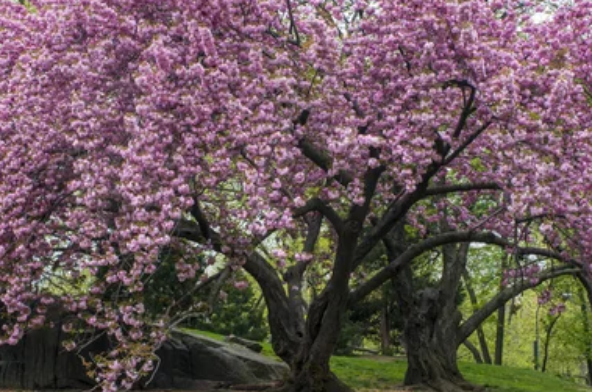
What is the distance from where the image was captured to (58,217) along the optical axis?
1786 cm

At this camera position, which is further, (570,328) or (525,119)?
(570,328)

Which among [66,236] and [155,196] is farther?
[66,236]

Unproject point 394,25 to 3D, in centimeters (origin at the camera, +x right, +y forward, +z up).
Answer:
(181, 1557, 313)

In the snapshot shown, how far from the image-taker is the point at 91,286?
17.1m

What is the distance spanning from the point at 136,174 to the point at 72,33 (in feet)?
12.4

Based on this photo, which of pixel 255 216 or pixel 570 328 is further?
pixel 570 328

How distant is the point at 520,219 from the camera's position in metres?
16.8

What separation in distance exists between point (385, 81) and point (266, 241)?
21.8ft

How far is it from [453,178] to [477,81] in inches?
209

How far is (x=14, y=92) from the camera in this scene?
1693cm

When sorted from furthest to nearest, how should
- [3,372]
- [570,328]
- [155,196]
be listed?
[570,328] > [3,372] > [155,196]

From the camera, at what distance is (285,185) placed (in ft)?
54.1

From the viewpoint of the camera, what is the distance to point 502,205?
17.9 m

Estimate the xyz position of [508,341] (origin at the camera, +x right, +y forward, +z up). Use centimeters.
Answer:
(1737, 6983, -1187)

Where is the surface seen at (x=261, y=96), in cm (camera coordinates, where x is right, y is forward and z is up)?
(-64, 1567, 185)

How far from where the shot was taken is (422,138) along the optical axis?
15901mm

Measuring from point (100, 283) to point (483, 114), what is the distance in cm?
813

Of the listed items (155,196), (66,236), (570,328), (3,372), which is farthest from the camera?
(570,328)

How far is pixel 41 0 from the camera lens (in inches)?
711

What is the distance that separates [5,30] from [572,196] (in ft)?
40.5

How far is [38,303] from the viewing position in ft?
62.6

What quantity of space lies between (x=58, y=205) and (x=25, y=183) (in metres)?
1.20
